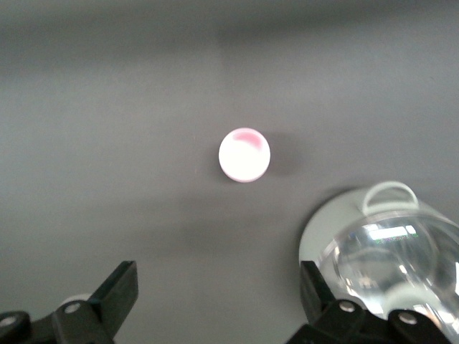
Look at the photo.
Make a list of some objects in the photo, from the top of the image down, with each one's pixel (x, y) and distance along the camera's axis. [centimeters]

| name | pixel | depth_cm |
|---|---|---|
| white round object | [244, 154] | 44.9 |
| white round object | [349, 208] | 41.2 |
| clear plastic lid container | [409, 259] | 46.3 |

